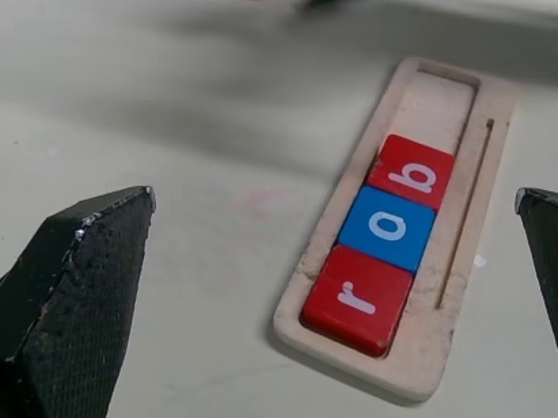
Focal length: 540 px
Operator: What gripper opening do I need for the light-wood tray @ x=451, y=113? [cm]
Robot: 6.2 cm.
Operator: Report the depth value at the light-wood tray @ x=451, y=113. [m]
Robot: 0.268 m.
